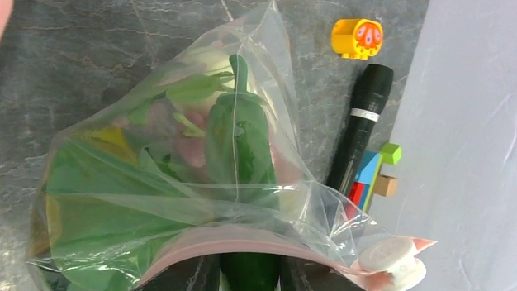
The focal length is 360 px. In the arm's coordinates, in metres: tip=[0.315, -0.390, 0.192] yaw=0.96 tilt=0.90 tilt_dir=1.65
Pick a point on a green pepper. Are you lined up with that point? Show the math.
Green pepper: at (246, 264)
Going straight down, the gripper lands at: (87, 154)
Error right in the picture ≈ -0.019 m (measured parallel to the ground, though from here the point appears right of the landing spot)
Error up in the picture ≈ 0.000 m
Picture right, in the arm's axes = (cos(yaw), sin(yaw)) = (cos(0.96), sin(0.96)) = (0.574, 0.819)
Picture up, in the arm's axes = (-sin(yaw), cos(yaw)) = (-0.819, 0.574)
Move = error right × picture right + error up × picture up = -0.019 × (0.574, 0.819) + 0.000 × (-0.819, 0.574) = (-0.011, -0.016) m
New position = tip + move = (0.315, -0.390) + (-0.011, -0.016) = (0.304, -0.406) m
Distance to move = √((-0.011)² + (-0.016)²) = 0.019 m
Lined up (within 0.02 m)? 0.019 < 0.02, so yes
